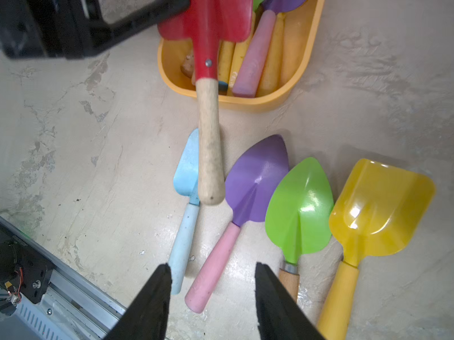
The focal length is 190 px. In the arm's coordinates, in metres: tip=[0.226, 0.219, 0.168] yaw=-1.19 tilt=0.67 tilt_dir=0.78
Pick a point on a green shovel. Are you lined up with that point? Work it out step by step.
Green shovel: pixel (301, 204)
Going straight down, the gripper lands at: (248, 228)
Error right in the image ≈ 0.063 m
Error up in the image ≈ 0.030 m
Image right, in the arm's axes = (cos(yaw), sin(yaw)) = (cos(-1.19), sin(-1.19)) = (0.372, -0.928)
Image up, in the arm's axes = (-sin(yaw), cos(yaw)) = (0.928, 0.372)
Move = error right × image right + error up × image up = 0.063 × (0.372, -0.928) + 0.030 × (0.928, 0.372) = (0.051, -0.047) m
Goal = tip + move = (0.226, 0.219) + (0.051, -0.047) = (0.277, 0.172) m
Length of the move = √(0.051² + (-0.047)²) = 0.069 m
Lined up (within 0.02 m)? 0.069 ≥ 0.02, so no
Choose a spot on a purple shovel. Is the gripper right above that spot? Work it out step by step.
Purple shovel: pixel (259, 170)
Going straight down, the gripper lands at: (248, 228)
Error right in the image ≈ 0.015 m
Error up in the image ≈ 0.068 m
Image right, in the arm's axes = (cos(yaw), sin(yaw)) = (cos(-1.19), sin(-1.19)) = (0.372, -0.928)
Image up, in the arm's axes = (-sin(yaw), cos(yaw)) = (0.928, 0.372)
Move = error right × image right + error up × image up = 0.015 × (0.372, -0.928) + 0.068 × (0.928, 0.372) = (0.069, 0.011) m
Goal = tip + move = (0.226, 0.219) + (0.069, 0.011) = (0.295, 0.230) m
Length of the move = √(0.069² + 0.011²) = 0.070 m
Lined up (within 0.02 m)? 0.070 ≥ 0.02, so no
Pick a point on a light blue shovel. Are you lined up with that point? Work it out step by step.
Light blue shovel: pixel (185, 177)
Going straight down, the gripper lands at: (248, 228)
Error right in the image ≈ -0.086 m
Error up in the image ≈ 0.062 m
Image right, in the arm's axes = (cos(yaw), sin(yaw)) = (cos(-1.19), sin(-1.19)) = (0.372, -0.928)
Image up, in the arm's axes = (-sin(yaw), cos(yaw)) = (0.928, 0.372)
Move = error right × image right + error up × image up = -0.086 × (0.372, -0.928) + 0.062 × (0.928, 0.372) = (0.026, 0.103) m
Goal = tip + move = (0.226, 0.219) + (0.026, 0.103) = (0.252, 0.322) m
Length of the move = √(0.026² + 0.103²) = 0.106 m
Lined up (within 0.02 m)? 0.106 ≥ 0.02, so no
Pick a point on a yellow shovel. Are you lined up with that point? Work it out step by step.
Yellow shovel: pixel (384, 200)
Going straight down, the gripper lands at: (248, 228)
Error right in the image ≈ 0.138 m
Error up in the image ≈ 0.035 m
Image right, in the arm's axes = (cos(yaw), sin(yaw)) = (cos(-1.19), sin(-1.19)) = (0.372, -0.928)
Image up, in the arm's axes = (-sin(yaw), cos(yaw)) = (0.928, 0.372)
Move = error right × image right + error up × image up = 0.138 × (0.372, -0.928) + 0.035 × (0.928, 0.372) = (0.084, -0.115) m
Goal = tip + move = (0.226, 0.219) + (0.084, -0.115) = (0.310, 0.104) m
Length of the move = √(0.084² + (-0.115)²) = 0.142 m
Lined up (within 0.02 m)? 0.142 ≥ 0.02, so no
